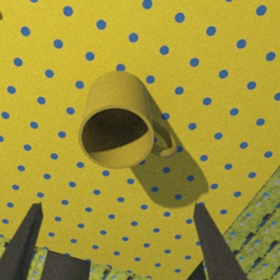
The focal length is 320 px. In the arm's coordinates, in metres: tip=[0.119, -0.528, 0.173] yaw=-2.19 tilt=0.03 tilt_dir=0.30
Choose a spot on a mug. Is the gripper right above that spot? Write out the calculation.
Mug: pixel (120, 126)
Going straight down, the gripper lands at: (123, 62)
Gap right in the image ≈ -0.002 m
Gap up in the image ≈ -0.074 m
Image right, in the arm's axes = (cos(yaw), sin(yaw)) = (cos(-2.19), sin(-2.19)) = (-0.580, -0.814)
Image up, in the arm's axes = (-sin(yaw), cos(yaw)) = (0.814, -0.580)
Move = gap right × image right + gap up × image up = -0.002 × (-0.580, -0.814) + (-0.074) × (0.814, -0.580) = (-0.059, 0.045) m
New position = tip + move = (0.119, -0.528) + (-0.059, 0.045) = (0.060, -0.483) m
Length of the move = √((-0.059)² + 0.045²) = 0.074 m
Lined up (within 0.02 m)? 0.074 ≥ 0.02, so no
